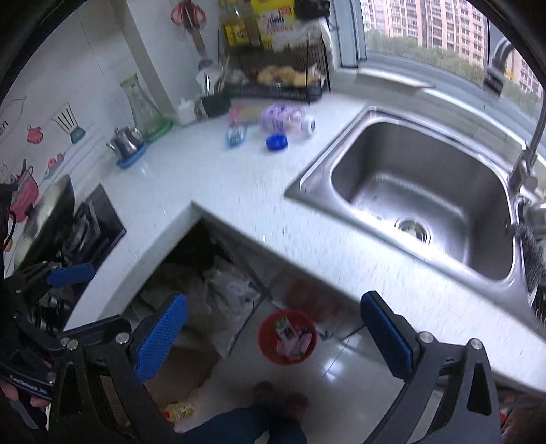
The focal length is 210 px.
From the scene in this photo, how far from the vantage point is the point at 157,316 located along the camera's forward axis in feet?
0.255

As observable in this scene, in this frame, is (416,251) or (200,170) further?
(200,170)

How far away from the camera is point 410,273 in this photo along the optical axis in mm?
209

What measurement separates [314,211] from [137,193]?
1.379 ft

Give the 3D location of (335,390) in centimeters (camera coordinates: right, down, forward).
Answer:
(26.0, 67.4, 67.1)

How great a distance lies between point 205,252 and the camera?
0.706 m

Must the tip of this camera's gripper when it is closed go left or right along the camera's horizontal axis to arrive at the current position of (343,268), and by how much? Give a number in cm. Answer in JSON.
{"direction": "right", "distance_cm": 7.9}

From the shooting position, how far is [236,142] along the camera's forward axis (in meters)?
0.424

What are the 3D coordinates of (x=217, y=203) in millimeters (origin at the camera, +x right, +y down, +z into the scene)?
(-97, -49, 337)

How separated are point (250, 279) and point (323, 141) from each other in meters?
0.541

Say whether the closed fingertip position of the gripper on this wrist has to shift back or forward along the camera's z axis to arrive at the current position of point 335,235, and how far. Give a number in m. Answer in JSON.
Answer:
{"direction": "forward", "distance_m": 0.130}

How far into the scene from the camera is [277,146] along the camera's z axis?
0.376 m

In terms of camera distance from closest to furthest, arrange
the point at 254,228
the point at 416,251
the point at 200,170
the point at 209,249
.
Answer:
the point at 416,251 → the point at 254,228 → the point at 200,170 → the point at 209,249

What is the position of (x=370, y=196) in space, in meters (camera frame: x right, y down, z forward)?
(0.259, -0.097, 0.518)

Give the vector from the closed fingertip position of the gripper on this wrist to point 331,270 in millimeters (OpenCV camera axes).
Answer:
(65, 8, 105)

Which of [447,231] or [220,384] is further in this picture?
[220,384]

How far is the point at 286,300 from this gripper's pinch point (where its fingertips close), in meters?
0.598

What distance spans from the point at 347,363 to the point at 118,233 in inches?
36.95

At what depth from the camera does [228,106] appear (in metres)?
0.554

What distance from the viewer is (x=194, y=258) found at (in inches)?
27.33

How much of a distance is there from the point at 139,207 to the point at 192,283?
36.3 cm

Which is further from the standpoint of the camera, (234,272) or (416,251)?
(234,272)

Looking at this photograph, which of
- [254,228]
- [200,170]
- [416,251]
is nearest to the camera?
[416,251]

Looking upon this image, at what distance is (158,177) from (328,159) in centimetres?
38.9

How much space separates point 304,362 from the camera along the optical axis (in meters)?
0.772

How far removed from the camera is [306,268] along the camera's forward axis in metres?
0.244

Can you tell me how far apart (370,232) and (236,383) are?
0.906 meters
